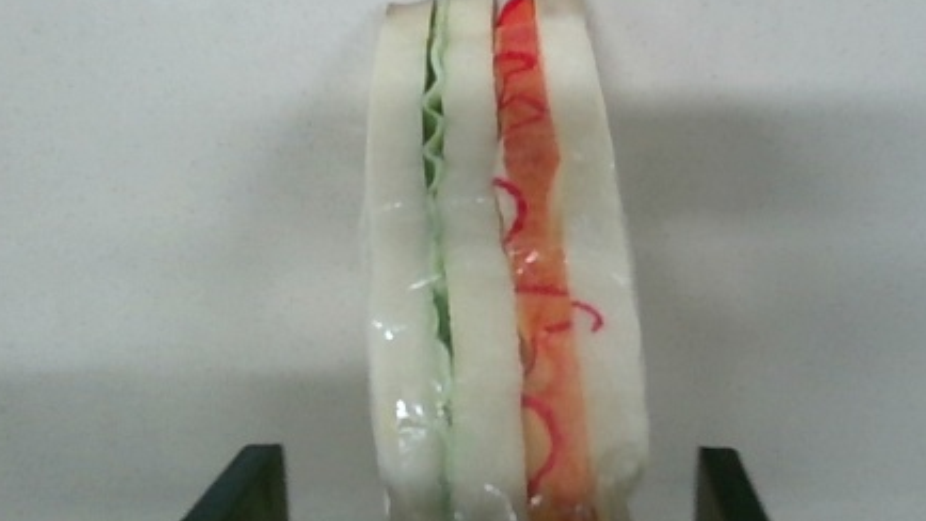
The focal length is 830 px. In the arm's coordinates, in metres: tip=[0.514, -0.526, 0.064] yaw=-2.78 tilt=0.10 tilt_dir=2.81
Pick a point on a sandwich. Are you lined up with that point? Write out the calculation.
Sandwich: at (500, 408)
Where the gripper would land: (497, 470)
Gap right in the image ≈ 0.001 m
Gap up in the image ≈ 0.023 m
Image right, in the arm's axes = (cos(yaw), sin(yaw)) = (cos(-2.78), sin(-2.78)) = (-0.935, -0.354)
Image up, in the arm's axes = (-sin(yaw), cos(yaw)) = (0.354, -0.935)
Move = gap right × image right + gap up × image up = 0.001 × (-0.935, -0.354) + 0.023 × (0.354, -0.935) = (0.007, -0.022) m
New position = tip + move = (0.514, -0.526) + (0.007, -0.022) = (0.521, -0.548) m
Distance to move = √(0.007² + (-0.022)²) = 0.023 m
Lined up (within 0.02 m)? 0.023 ≥ 0.02, so no
